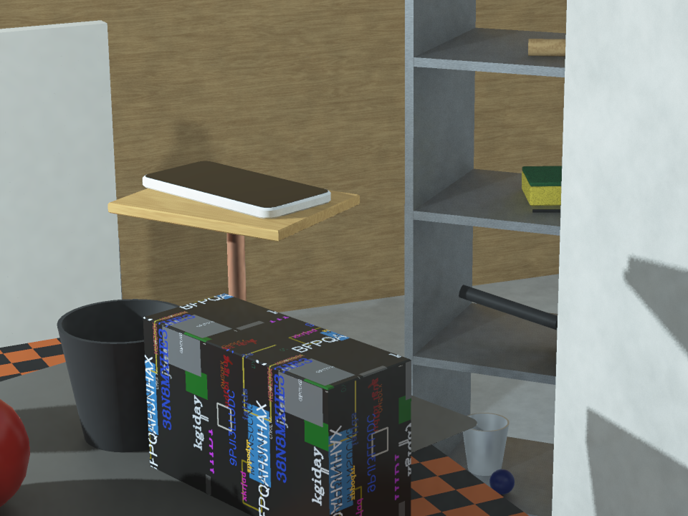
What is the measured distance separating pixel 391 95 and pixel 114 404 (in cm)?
316.0

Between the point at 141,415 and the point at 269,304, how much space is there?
10.296 ft

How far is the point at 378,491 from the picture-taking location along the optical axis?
3.282 ft

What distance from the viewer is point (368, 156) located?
4.239 m

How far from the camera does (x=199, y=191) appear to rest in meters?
1.232

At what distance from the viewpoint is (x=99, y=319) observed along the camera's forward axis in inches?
45.89

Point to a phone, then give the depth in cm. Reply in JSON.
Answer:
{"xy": [237, 189], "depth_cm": 123.5}

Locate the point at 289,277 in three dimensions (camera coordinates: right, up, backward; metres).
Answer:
(-0.136, -0.050, -4.253)

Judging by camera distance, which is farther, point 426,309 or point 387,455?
point 426,309

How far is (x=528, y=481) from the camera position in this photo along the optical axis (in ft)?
8.927

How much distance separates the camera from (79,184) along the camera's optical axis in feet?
5.555

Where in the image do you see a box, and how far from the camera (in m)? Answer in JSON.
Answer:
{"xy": [277, 412], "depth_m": 0.990}

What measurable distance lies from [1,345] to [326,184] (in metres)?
2.550

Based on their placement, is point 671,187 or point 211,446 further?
point 671,187

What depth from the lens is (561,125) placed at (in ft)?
14.499

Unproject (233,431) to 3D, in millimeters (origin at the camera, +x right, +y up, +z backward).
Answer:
(-67, -105, -1026)

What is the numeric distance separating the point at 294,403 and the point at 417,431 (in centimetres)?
19.7

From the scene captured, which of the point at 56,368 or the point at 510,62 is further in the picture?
the point at 510,62

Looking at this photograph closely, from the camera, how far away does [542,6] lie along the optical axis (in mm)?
4303
